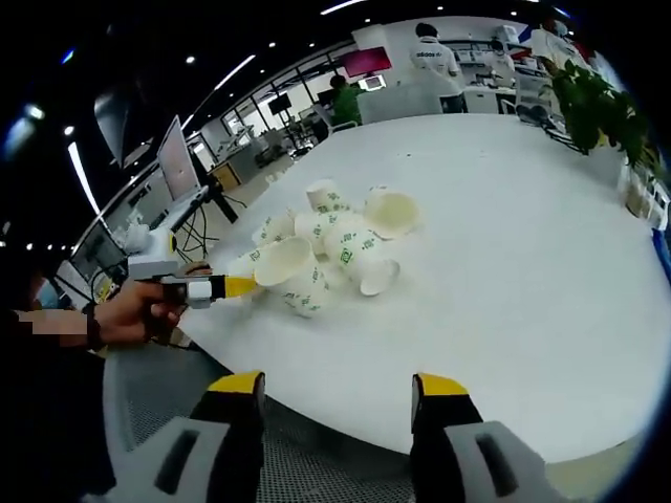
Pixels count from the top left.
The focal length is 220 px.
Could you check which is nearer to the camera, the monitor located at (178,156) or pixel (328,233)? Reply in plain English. Between the monitor located at (178,156) and pixel (328,233), the one more in the foreground is pixel (328,233).
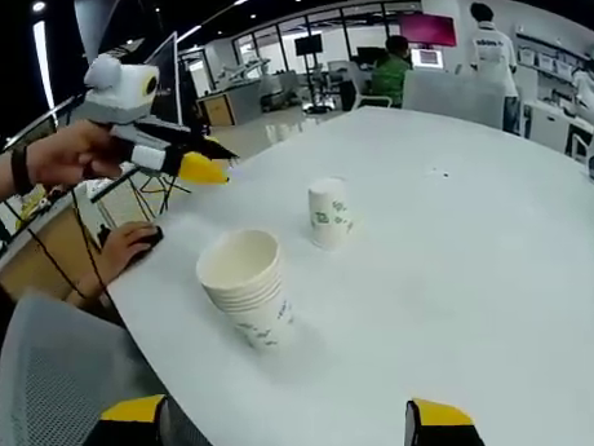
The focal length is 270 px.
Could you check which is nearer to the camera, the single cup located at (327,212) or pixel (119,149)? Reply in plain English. Between the single cup located at (327,212) and pixel (119,149), the one more in the foreground is pixel (119,149).
